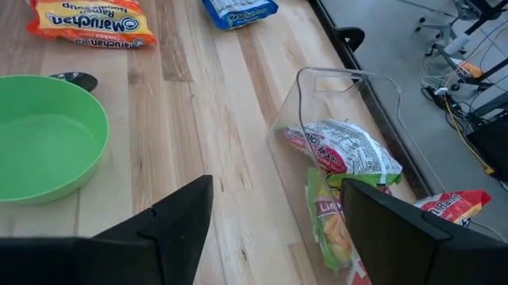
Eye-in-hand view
The bowl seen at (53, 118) lies at roughly 10.3 in from the camera.
The blue packet lies at roughly 16.7 in from the camera.
On the wrist cam picture, the blue packet is away from where the fingers aim, vertically, by 4.3 in up.
Aligning the TCP with the bowl requires a shift to the left.
In the photo, the blue packet is found to the left of the gripper.
